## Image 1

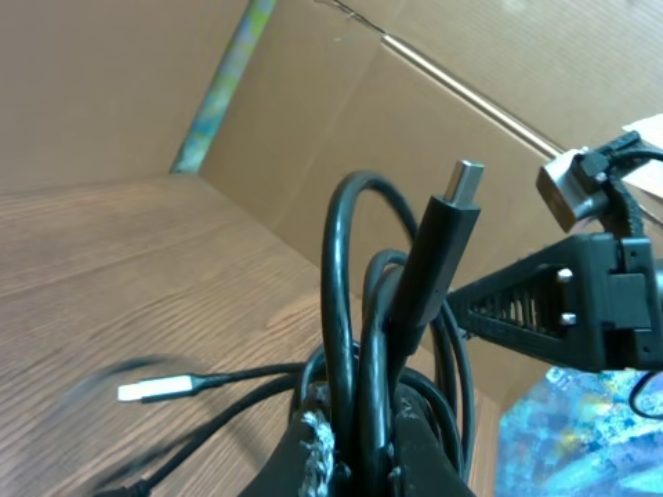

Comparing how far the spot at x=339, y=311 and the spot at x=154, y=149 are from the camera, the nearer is the spot at x=339, y=311.
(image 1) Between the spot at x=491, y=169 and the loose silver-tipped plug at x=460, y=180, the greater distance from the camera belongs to the spot at x=491, y=169.
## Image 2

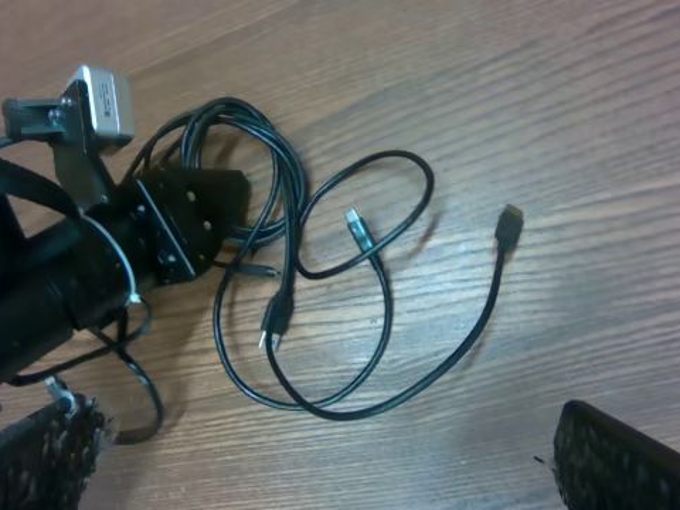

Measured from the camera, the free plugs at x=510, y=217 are thirty centimetres away.
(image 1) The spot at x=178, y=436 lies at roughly forty-nine centimetres from the camera.
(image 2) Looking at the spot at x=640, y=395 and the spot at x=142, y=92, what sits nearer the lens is the spot at x=640, y=395.
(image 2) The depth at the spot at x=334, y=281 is thirty-two centimetres.
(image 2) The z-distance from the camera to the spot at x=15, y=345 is twenty centimetres.
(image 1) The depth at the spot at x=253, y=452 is fifty-one centimetres.
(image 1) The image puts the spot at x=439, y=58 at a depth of seventy-four centimetres.
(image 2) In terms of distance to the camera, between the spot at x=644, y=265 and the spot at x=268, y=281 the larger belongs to the spot at x=268, y=281.
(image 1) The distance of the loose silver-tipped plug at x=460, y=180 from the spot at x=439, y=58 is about seventy-five centimetres.
